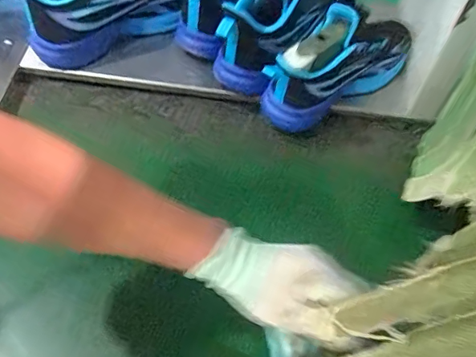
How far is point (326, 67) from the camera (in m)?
0.583
